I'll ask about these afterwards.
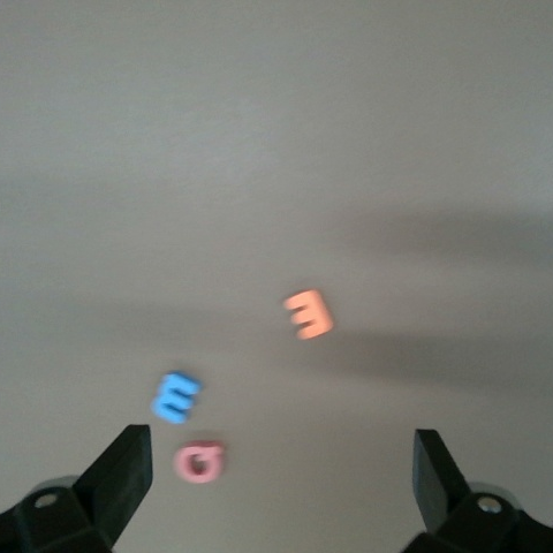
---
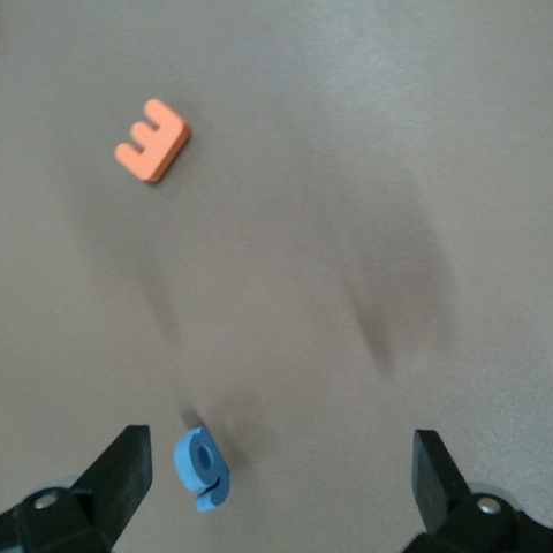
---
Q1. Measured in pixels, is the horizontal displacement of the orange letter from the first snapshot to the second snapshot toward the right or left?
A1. left

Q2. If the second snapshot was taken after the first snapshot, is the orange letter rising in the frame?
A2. yes

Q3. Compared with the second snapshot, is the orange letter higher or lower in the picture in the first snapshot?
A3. lower

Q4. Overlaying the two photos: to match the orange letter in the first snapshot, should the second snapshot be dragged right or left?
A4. right

